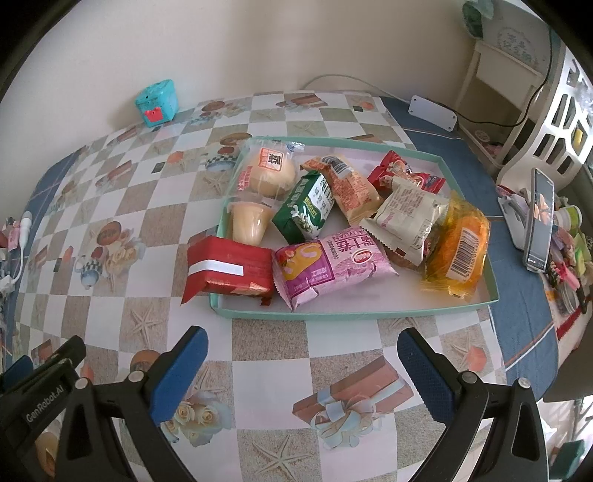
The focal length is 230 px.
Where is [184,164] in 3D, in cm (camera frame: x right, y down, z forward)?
(-17.7, -14.7, 29.2)

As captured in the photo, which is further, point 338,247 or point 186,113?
point 186,113

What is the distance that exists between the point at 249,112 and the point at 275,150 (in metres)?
0.23

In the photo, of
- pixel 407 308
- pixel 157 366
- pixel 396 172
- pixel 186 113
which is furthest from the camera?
pixel 186 113

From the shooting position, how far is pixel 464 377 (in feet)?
0.20

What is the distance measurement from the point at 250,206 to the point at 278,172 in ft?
0.18

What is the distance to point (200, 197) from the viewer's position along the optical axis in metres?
0.26

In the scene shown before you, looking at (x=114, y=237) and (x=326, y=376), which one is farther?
(x=114, y=237)

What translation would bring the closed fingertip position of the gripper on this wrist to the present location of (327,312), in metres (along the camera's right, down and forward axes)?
(0.023, 0.009, 0.070)

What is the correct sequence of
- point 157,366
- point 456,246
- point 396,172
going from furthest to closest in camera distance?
point 396,172
point 456,246
point 157,366

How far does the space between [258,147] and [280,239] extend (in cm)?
10.8

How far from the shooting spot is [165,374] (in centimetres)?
6.5

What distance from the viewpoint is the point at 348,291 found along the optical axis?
8.17 inches

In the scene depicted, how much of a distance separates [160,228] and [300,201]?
0.18 metres

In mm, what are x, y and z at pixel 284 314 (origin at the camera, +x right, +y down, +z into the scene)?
(-13, 43, 179)

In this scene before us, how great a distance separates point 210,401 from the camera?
15.8 centimetres

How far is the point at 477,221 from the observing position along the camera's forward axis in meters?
0.17

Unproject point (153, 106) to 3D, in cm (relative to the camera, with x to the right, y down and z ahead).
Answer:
(-30.4, -32.0, 31.6)

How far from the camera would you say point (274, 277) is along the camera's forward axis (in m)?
0.19

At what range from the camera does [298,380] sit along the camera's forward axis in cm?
17.1

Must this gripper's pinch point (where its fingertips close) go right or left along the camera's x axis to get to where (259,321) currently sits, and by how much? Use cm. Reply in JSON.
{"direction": "left", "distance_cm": 3.8}

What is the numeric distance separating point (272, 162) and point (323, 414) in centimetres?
24.2

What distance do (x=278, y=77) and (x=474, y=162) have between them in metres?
0.46

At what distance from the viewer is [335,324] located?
0.20 m

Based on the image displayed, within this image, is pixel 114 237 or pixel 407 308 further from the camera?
pixel 114 237

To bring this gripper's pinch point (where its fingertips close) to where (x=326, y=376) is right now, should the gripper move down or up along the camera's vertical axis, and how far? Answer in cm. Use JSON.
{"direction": "down", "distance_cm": 6.0}

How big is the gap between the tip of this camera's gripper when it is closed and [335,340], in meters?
0.07
